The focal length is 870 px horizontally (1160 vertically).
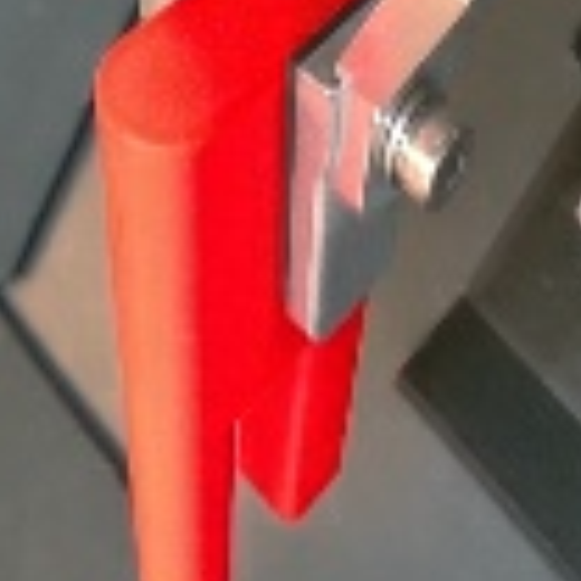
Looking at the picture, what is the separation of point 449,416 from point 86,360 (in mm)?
183

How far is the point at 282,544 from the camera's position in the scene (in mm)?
370

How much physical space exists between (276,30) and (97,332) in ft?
0.986

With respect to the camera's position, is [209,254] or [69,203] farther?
[69,203]

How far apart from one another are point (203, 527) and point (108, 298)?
256mm

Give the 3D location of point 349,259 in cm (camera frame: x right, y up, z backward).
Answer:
(0.9, 0.3, -13.4)

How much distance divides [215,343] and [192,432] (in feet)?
0.051

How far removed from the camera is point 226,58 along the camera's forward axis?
117 millimetres

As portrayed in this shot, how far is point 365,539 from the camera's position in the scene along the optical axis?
0.355 metres

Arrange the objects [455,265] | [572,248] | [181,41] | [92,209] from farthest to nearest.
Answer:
[92,209]
[455,265]
[572,248]
[181,41]

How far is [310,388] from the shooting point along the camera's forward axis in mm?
166

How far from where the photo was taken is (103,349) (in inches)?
15.90

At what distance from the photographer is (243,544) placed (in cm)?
37.8

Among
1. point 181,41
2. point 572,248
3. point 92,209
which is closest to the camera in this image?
point 181,41

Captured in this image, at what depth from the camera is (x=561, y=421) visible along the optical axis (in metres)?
0.314

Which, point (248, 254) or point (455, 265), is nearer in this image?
point (248, 254)

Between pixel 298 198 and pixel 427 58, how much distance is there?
2.5 centimetres

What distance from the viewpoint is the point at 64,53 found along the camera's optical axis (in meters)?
0.384

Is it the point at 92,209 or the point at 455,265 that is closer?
the point at 455,265

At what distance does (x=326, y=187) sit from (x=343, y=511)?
0.822ft

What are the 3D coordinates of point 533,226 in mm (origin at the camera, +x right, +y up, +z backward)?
(86, 17, -320)

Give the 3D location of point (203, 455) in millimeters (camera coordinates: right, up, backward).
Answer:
(-15, -21, -145)

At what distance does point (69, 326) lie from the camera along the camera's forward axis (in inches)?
16.16
